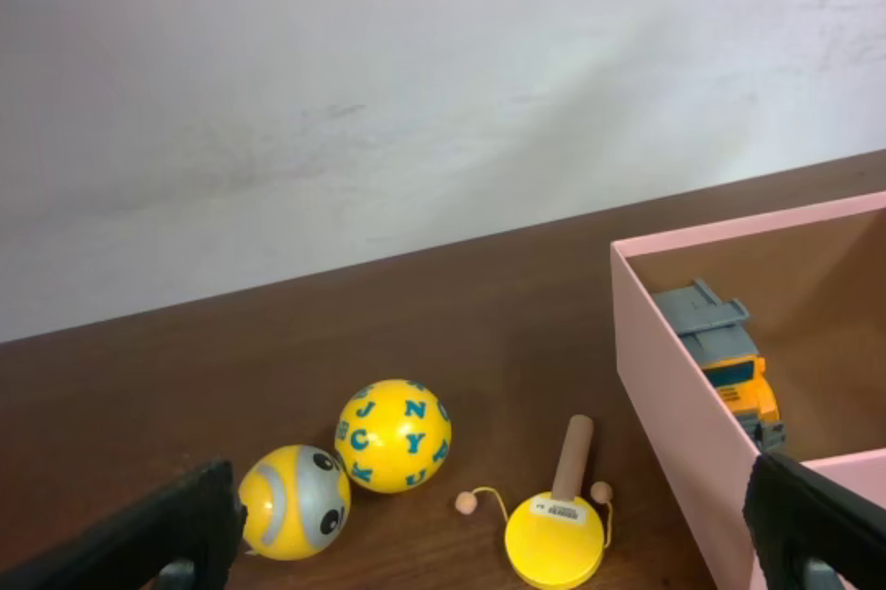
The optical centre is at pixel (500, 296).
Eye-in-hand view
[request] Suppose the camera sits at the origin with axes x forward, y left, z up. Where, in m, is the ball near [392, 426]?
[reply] (0.281, 0.056, -0.069)
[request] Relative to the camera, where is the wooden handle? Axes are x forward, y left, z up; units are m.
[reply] (0.314, -0.047, -0.080)
